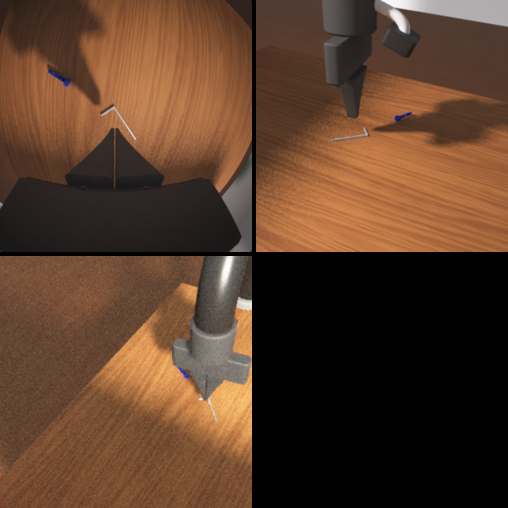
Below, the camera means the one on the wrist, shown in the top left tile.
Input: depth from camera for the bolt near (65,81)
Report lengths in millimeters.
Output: About 120mm
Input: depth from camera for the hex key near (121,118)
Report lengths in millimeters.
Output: About 157mm
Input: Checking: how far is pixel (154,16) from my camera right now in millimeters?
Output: About 107mm
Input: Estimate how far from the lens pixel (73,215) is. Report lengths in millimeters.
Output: About 36mm
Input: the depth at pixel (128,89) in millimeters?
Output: About 146mm
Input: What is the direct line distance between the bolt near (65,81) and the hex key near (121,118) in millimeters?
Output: About 90mm
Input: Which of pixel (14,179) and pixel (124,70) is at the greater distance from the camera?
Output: Pixel (14,179)
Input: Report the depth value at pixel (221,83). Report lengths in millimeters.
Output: About 156mm
